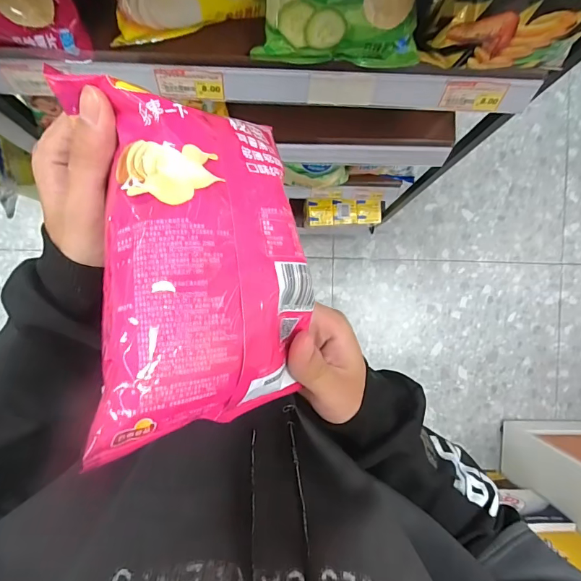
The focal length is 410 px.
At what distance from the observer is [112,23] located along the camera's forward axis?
40.2 cm

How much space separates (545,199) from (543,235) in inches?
4.88

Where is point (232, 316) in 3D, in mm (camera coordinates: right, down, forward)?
(-27, 12, 190)

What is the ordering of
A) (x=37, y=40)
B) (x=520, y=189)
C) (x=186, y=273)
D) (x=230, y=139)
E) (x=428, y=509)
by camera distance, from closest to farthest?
1. (x=186, y=273)
2. (x=230, y=139)
3. (x=428, y=509)
4. (x=37, y=40)
5. (x=520, y=189)

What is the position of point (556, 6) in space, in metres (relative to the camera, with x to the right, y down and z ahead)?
(0.222, -0.238, 0.352)

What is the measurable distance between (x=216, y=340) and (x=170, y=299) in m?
0.027

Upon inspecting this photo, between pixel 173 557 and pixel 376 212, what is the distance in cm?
101.8

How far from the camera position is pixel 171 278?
179 millimetres

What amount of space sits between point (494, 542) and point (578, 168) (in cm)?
145.2

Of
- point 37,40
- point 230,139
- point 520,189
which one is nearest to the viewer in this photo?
point 230,139

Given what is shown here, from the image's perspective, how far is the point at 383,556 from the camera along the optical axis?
21.4 centimetres

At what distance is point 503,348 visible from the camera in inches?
55.24

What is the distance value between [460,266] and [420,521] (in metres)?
1.225

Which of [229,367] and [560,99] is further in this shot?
[560,99]

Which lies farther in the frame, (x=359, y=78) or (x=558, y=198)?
(x=558, y=198)

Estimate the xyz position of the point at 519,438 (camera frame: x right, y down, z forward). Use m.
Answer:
(0.746, 0.484, 1.334)

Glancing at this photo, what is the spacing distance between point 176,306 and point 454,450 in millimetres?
295

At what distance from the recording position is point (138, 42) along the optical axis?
1.344 ft

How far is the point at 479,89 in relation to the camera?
458 mm

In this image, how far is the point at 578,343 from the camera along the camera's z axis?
4.634ft

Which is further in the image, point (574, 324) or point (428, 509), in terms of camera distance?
point (574, 324)

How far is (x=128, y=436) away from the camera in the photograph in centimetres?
17.0

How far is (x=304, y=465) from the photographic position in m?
0.275
